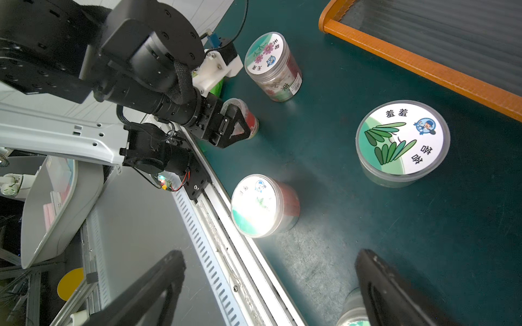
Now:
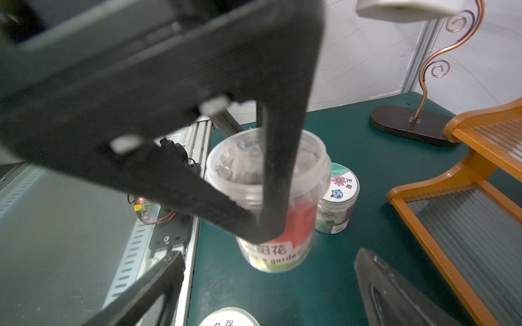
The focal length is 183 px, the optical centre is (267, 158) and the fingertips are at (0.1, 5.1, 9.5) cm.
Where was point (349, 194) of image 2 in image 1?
[279, 52]
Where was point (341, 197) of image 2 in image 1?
[275, 60]
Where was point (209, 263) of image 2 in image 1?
[230, 176]
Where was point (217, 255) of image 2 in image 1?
[232, 169]
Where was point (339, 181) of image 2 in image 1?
[269, 48]
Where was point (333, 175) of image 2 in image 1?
[263, 48]
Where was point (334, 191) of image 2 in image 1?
[268, 60]
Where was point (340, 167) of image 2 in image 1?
[264, 37]
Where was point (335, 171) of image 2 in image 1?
[262, 44]
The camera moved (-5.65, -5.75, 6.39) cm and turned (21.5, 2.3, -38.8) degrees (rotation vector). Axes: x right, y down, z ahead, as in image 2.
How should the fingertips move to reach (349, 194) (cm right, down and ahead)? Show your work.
Same point in image 1: (279, 52)
Lens distortion: small, but non-square pixels can throw off triangulation
Depth ≈ 28.3 cm
Right of the camera ≈ 12.7 cm
Down from the camera ≈ 5.2 cm
Offset = (right, down, depth) - fingertips = (12.7, 5.2, 28.3) - (0.1, 5.1, 9.5) = (12.6, 0.1, 18.8) cm
Between the fingers? no
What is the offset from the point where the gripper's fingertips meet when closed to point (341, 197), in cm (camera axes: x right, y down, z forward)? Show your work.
Same point in image 1: (275, 60)
Lens distortion: small, but non-square pixels can throw off triangulation
Depth ≈ 28.1 cm
Right of the camera ≈ 11.4 cm
Down from the camera ≈ 5.6 cm
Offset = (right, down, depth) - fingertips = (11.4, 5.6, 28.1) - (0.1, 5.1, 9.5) = (11.3, 0.5, 18.6) cm
Between the fingers? no
